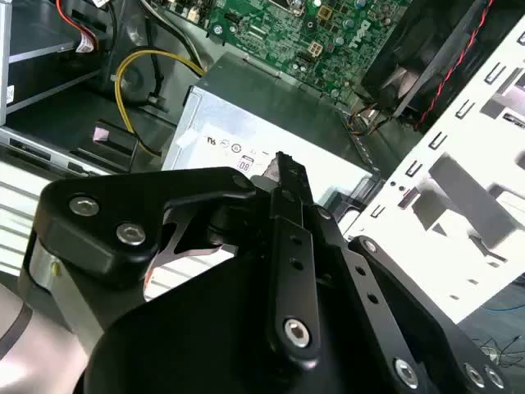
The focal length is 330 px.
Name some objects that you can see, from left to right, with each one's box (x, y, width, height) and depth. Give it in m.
1. yellow cable: [115, 49, 89, 108], 0.278 m
2. green motherboard: [206, 0, 206, 103], 0.309 m
3. black computer fan: [362, 0, 163, 132], 0.185 m

